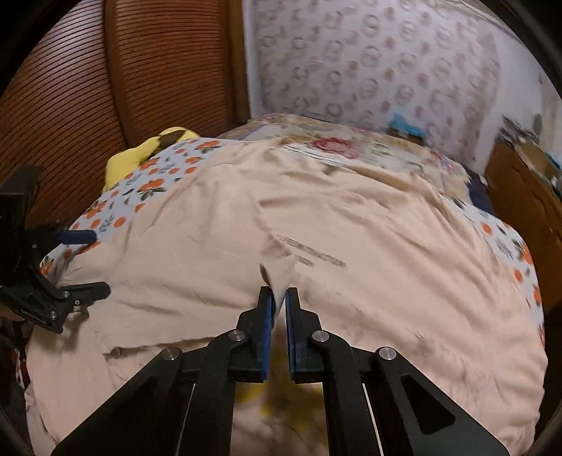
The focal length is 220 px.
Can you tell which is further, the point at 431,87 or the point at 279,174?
the point at 431,87

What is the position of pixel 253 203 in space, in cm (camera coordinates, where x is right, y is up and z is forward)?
(-2.9, 3.9, 23.9)

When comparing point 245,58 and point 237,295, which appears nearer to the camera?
point 237,295

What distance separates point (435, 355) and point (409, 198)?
0.616 ft

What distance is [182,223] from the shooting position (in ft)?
0.733

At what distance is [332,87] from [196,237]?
1.999m

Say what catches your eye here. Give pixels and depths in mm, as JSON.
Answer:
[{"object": "pink shirt", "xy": [315, 223], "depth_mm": 220}]

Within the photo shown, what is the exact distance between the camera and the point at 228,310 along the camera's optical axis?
6.17 inches

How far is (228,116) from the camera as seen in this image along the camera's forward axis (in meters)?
1.150

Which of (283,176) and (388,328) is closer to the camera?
(388,328)

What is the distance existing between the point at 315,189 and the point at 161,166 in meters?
0.290

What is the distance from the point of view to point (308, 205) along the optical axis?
237 millimetres

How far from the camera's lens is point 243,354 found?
0.237ft

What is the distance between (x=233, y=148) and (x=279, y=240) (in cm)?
21.9

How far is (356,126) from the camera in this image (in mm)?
1719

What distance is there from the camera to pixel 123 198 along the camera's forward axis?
29.0cm

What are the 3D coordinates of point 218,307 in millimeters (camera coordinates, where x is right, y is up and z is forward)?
(-48, -54, 159)

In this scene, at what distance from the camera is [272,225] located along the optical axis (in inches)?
8.71
